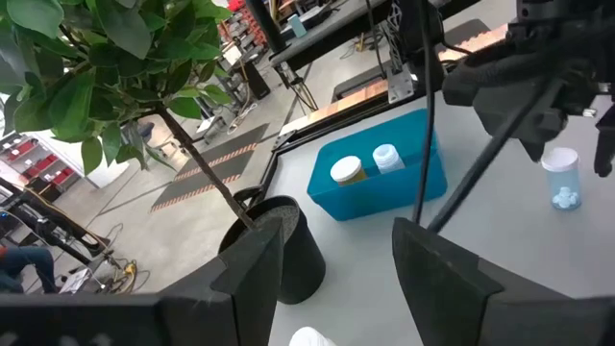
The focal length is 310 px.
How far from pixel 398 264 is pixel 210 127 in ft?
16.398

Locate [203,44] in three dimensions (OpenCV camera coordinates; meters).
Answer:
(-0.082, -0.101, 0.238)

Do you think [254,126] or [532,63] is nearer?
[532,63]

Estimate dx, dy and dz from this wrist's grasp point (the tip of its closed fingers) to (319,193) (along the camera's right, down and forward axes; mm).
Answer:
(3, 5, 318)

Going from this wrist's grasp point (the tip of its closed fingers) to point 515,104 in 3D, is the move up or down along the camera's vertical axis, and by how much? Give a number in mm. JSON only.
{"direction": "up", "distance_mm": 66}

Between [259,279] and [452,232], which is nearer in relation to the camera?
[259,279]

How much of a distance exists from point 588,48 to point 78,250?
159.96 inches

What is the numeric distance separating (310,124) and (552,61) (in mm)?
588

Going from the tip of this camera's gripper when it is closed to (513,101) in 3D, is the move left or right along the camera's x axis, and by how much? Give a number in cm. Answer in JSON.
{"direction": "right", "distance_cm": 12.5}

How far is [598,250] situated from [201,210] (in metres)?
2.953

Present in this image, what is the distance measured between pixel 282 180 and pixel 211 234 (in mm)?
2025

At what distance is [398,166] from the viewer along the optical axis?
1.396ft

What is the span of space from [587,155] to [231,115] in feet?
15.479

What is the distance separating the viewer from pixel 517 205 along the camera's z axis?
0.331 meters

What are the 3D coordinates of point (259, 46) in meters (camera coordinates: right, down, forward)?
(-0.795, -2.048, 4.914)

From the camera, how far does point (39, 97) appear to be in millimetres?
189

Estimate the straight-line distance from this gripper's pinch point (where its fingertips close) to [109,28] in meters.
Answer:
0.179

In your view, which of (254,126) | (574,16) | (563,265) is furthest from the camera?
(254,126)

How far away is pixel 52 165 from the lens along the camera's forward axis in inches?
192.91

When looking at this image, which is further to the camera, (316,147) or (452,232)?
(316,147)

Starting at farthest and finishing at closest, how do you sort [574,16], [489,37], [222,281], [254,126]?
1. [254,126]
2. [489,37]
3. [574,16]
4. [222,281]

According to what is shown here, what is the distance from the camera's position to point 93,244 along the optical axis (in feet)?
10.750

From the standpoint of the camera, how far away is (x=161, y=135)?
534.2cm

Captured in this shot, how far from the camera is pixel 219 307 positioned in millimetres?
53

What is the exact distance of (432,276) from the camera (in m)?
0.077

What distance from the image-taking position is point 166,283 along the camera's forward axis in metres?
2.299

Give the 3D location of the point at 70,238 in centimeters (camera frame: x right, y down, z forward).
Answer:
(-246.6, 64.8, 316.9)
